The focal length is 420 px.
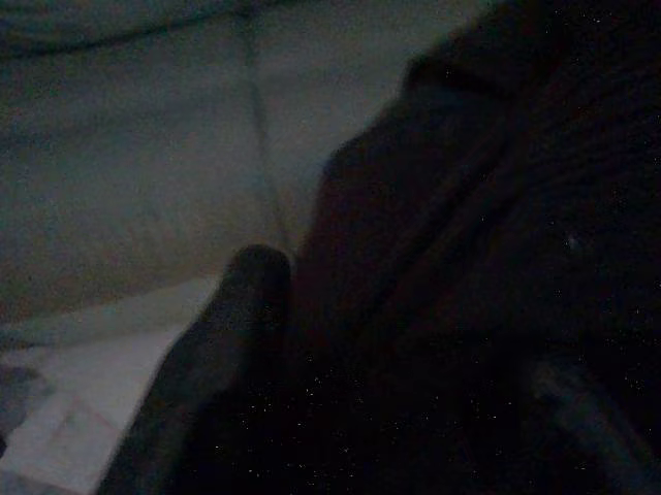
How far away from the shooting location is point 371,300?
0.230 ft

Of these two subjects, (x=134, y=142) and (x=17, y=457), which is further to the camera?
(x=17, y=457)

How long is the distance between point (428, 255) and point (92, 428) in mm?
908

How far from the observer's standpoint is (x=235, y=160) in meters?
0.498

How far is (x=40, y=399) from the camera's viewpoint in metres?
0.823

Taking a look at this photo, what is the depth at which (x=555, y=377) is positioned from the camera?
63 mm

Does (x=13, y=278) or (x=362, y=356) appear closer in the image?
(x=362, y=356)

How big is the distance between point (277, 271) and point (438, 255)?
0.030 m

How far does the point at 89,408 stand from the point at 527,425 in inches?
36.66

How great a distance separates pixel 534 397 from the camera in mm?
64

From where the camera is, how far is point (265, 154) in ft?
1.636

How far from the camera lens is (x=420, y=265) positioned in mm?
71

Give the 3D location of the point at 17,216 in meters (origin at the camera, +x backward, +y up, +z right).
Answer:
(-0.492, 0.039, -0.376)

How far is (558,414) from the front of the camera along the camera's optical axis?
0.203ft

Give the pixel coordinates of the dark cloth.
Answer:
[485, 257]

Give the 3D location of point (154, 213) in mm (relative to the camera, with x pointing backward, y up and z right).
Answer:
(-494, 41, -213)

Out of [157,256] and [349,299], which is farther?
[157,256]
